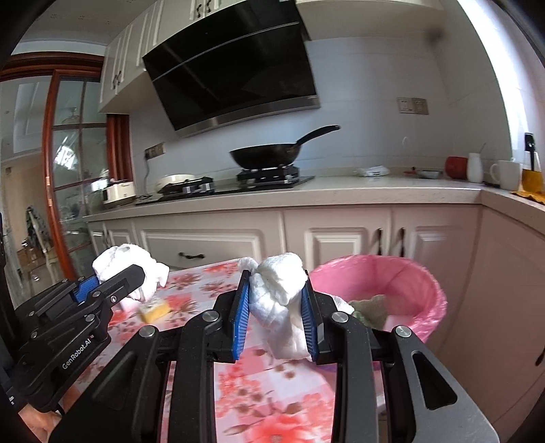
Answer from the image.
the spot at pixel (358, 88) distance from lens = 0.856 m
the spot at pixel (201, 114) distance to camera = 1.040 m
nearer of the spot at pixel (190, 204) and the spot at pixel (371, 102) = The spot at pixel (190, 204)
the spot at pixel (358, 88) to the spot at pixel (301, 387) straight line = 1.196 m
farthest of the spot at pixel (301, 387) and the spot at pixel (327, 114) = The spot at pixel (327, 114)
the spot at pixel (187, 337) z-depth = 0.064 m
